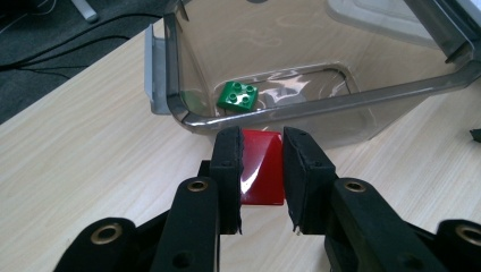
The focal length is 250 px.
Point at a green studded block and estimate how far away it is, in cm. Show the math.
Pixel: (238, 95)
Endpoints: (221, 92), (254, 102)
Span in the image = √((254 - 221)² + (102 - 92)²) = 34 px
Real span ≈ 4.5 cm
Depth = focal length · real span / span in the image = 250 · 4.5 / 34 = 33.1 cm
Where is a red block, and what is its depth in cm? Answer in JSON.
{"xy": [261, 167], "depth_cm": 10.8}
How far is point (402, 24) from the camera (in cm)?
25.4
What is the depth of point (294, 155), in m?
0.088
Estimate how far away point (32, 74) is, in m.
1.264
